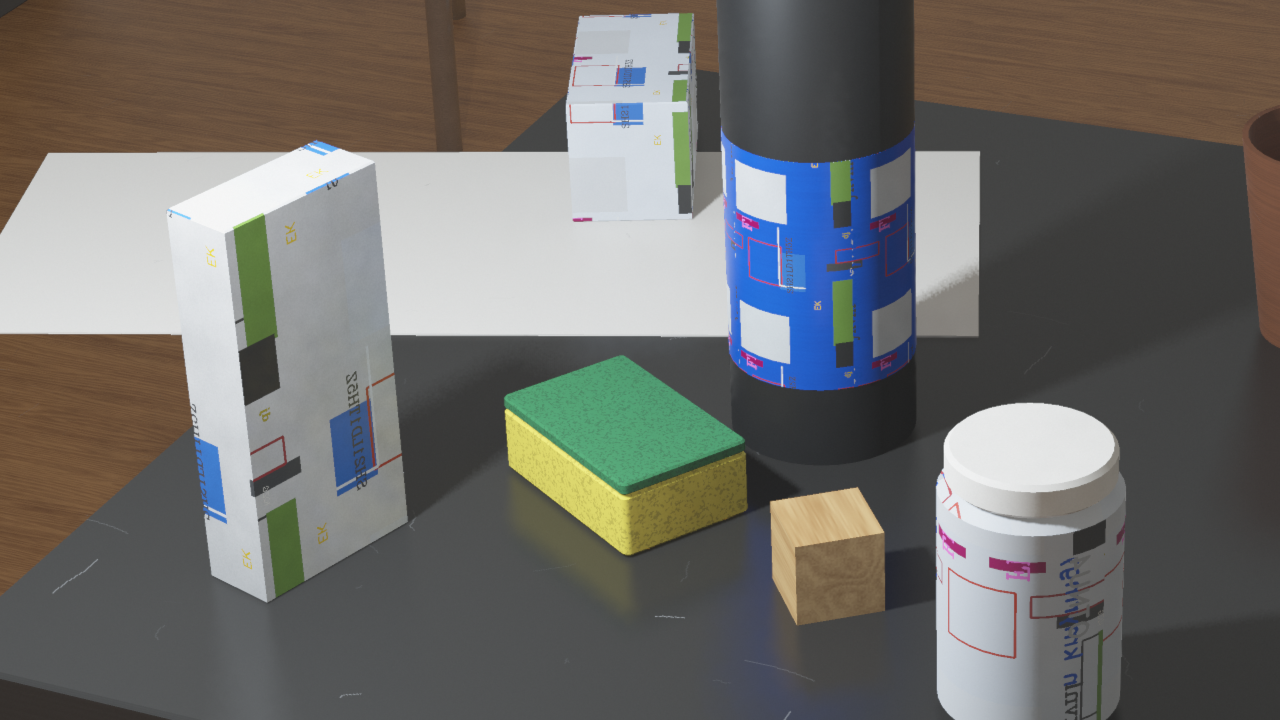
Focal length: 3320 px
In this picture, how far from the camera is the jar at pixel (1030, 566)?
The camera is 1.29 meters from the jar at pixel (1030, 566).
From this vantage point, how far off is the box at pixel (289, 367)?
1.43 meters from the camera.
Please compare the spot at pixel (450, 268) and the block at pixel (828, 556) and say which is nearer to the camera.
Pretty sure it's the block at pixel (828, 556).
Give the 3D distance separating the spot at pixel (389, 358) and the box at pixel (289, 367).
Straight line: 0.06 meters.
